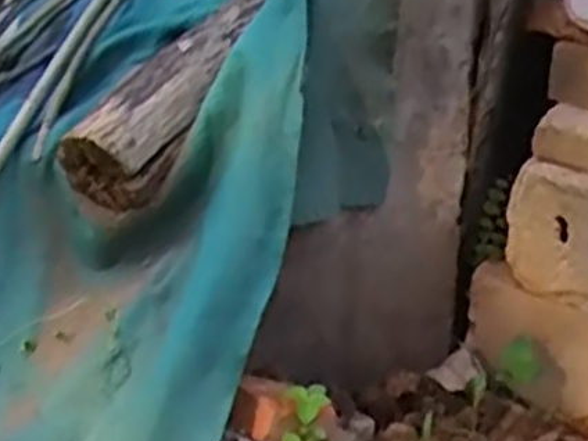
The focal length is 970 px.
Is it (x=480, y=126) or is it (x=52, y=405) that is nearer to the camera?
(x=52, y=405)

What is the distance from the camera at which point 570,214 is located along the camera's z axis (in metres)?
1.428

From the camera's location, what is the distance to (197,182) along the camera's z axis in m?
1.310

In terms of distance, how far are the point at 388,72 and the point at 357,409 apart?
494mm

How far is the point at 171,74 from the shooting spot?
51.89 inches

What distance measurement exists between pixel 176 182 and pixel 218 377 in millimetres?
272

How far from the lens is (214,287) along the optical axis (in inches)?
49.35

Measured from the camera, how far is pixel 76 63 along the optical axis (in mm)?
1427

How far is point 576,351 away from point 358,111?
513 millimetres

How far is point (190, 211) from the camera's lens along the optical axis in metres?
1.320

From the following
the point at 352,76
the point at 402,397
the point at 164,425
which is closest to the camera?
the point at 164,425

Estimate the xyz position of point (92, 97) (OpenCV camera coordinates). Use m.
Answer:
(-0.306, -0.186, 1.449)

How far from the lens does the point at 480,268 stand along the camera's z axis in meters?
1.596

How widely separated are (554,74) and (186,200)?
23.09 inches

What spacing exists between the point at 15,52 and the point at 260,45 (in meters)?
0.525

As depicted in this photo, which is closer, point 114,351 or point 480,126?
point 114,351

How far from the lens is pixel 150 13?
1.567m

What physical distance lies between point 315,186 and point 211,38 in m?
0.270

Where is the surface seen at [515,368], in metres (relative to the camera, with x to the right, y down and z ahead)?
(0.332, 0.223, 1.487)

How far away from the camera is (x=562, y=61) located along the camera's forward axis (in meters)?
1.454

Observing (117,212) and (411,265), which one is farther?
(411,265)

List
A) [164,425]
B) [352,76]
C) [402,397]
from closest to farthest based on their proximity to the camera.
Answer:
[164,425] → [352,76] → [402,397]

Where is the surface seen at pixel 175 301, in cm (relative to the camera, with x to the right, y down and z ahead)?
(-15.6, 10.7, 126.2)
